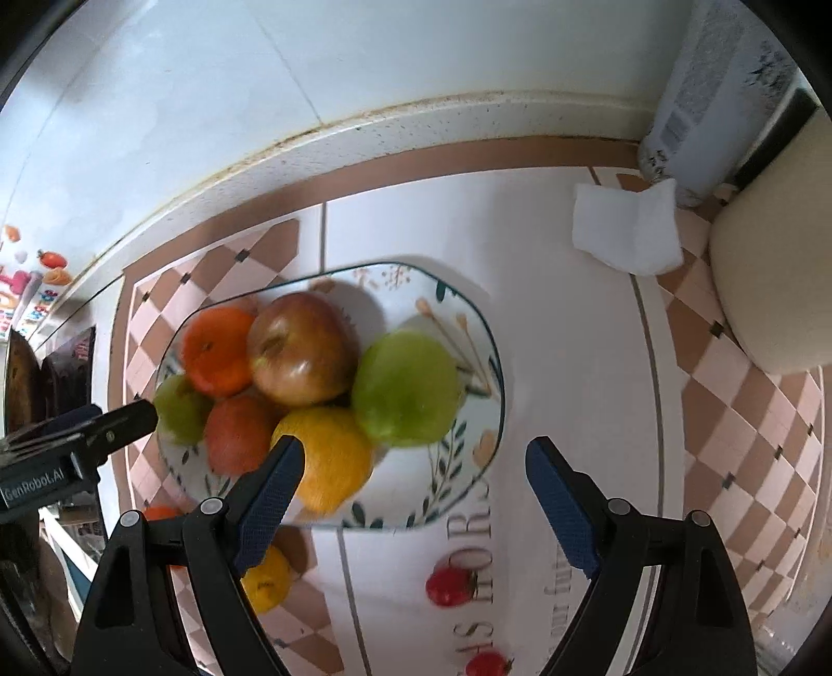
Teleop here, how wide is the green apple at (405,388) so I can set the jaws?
51 millimeters

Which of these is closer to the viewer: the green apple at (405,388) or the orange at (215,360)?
the green apple

